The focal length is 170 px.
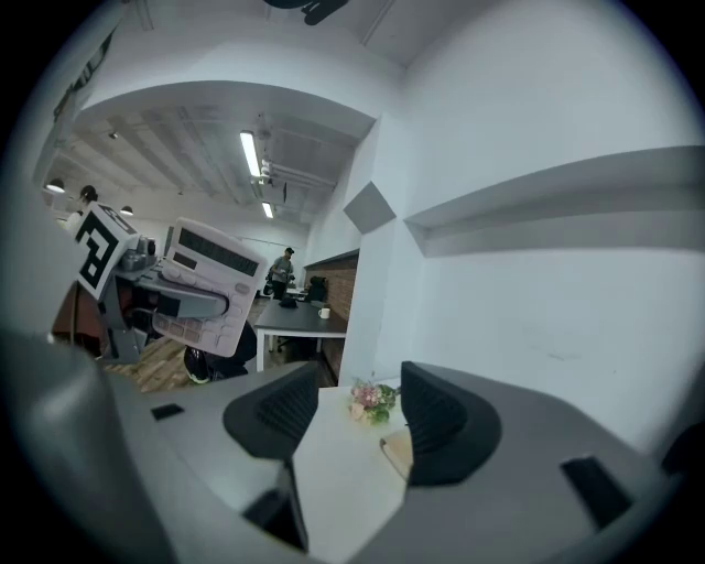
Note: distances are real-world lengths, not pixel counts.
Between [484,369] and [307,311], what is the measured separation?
5.675 ft

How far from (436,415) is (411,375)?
2.5cm

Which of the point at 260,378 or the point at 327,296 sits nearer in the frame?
the point at 260,378

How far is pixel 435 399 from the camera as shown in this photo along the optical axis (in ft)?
0.20

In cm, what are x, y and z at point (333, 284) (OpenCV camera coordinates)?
(-34.5, 7.1, 235.1)

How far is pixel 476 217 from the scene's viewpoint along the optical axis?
54.5 cm

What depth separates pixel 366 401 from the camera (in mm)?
416

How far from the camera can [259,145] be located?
82.03 inches

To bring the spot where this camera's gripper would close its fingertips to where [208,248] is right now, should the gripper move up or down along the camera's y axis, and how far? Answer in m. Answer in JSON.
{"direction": "up", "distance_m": 0.087}

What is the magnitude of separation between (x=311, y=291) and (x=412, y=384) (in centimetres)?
277.3

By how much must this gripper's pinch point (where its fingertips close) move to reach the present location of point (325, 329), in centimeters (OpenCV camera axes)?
(-26.1, 37.1, 124.0)

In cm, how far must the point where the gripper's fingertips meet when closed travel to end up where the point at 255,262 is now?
14.9

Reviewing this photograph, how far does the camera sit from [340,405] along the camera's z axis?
45.4cm

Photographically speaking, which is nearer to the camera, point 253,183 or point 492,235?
point 492,235

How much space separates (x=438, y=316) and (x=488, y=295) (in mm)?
234

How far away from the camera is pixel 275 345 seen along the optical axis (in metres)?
2.33

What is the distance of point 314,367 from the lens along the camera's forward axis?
0.09 meters

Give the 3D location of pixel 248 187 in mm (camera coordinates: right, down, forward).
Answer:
(-2961, -2508, 3670)

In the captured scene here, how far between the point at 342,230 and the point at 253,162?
7.037 feet

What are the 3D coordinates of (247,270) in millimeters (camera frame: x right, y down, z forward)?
(-127, -11, 170)

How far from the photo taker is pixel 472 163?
1.342ft

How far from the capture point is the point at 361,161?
2.865ft

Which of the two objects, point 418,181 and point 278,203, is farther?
point 278,203

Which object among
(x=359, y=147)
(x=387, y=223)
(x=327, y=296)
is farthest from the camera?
(x=327, y=296)

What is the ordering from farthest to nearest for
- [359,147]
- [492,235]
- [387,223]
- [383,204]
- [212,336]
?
[359,147] → [387,223] → [383,204] → [492,235] → [212,336]

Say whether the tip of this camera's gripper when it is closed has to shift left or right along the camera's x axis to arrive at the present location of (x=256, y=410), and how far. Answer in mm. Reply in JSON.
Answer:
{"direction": "left", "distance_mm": 30}

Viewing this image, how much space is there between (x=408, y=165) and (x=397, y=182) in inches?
5.58
